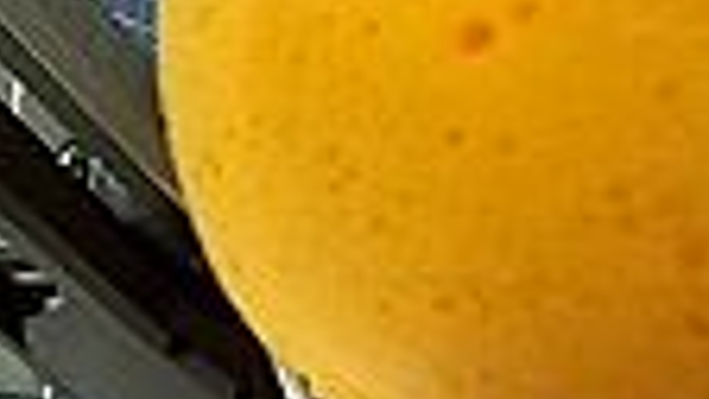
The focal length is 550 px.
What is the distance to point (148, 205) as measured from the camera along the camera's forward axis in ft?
0.728

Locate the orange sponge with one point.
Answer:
(585,148)

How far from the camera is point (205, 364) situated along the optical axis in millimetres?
219

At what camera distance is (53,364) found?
0.272m

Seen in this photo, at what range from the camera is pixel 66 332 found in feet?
0.819

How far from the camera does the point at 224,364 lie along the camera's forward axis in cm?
22.2

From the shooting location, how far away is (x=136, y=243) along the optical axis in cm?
23.1

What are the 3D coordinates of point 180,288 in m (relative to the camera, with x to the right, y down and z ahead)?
(-0.068, 0.035, 0.226)

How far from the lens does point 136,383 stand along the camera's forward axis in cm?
24.6

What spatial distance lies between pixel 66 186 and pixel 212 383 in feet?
0.302

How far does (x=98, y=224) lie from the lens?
0.212m

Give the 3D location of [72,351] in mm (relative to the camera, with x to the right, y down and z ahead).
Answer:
(-124, 67, 257)
